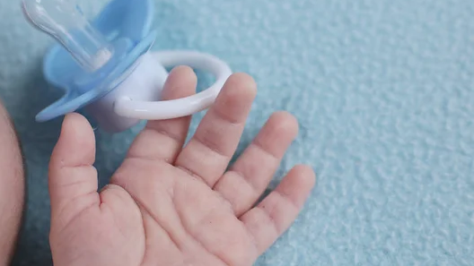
[request] Tell me how far into the scene the white pacifier ring near <179, 103> sits, measured from the camera.
[reply] around 0.219 m
